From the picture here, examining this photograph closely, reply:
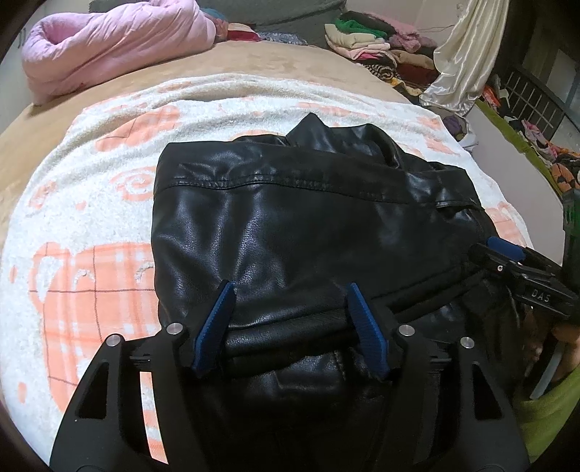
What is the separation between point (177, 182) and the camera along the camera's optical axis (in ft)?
0.494

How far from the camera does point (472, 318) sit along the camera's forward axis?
162mm

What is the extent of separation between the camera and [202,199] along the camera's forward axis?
0.145 meters

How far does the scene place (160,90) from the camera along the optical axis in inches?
12.58

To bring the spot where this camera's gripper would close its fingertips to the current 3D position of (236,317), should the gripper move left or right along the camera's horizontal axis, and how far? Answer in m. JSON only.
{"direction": "left", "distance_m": 0.027}

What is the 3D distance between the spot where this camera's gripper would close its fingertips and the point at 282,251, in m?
0.024

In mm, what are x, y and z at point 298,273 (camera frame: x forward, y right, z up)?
(130, 5, -25)

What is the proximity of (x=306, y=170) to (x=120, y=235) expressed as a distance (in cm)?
17.3

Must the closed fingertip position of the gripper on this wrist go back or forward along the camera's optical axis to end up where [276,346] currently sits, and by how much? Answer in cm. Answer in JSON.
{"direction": "back", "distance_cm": 2.3}

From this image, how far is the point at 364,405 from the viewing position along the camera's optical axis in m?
0.106

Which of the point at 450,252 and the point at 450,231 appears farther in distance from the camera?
the point at 450,231

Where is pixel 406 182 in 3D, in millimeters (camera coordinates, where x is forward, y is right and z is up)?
(229, 134, 56)

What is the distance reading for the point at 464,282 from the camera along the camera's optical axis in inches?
7.08

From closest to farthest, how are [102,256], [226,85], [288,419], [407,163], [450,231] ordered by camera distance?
[288,419] < [102,256] < [450,231] < [407,163] < [226,85]

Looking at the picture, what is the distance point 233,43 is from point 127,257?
1.328m

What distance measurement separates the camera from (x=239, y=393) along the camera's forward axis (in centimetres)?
10.3

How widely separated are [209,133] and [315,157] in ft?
0.525

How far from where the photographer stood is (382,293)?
131 millimetres

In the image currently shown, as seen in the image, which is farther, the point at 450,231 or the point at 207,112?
the point at 207,112

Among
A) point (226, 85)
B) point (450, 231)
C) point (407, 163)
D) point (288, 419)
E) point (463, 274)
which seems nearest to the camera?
point (288, 419)

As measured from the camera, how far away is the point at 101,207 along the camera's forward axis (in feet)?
0.538

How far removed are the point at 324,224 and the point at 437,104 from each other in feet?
6.082

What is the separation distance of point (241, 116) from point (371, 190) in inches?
8.63

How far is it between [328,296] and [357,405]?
79 millimetres

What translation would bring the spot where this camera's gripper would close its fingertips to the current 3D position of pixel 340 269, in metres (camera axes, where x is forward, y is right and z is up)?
(0.008, 0.033, 0.010)

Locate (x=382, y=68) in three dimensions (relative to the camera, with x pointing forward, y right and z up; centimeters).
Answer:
(115.1, 64.5, 112.7)
